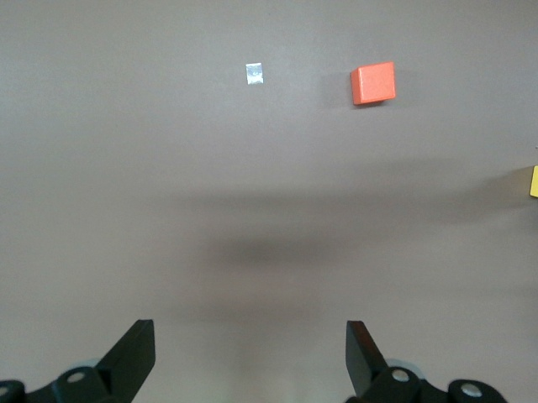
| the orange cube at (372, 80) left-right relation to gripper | right |
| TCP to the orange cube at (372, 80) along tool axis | 31.3 cm |
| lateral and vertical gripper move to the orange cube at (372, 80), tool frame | right by 15.3 cm, up by 21.2 cm |
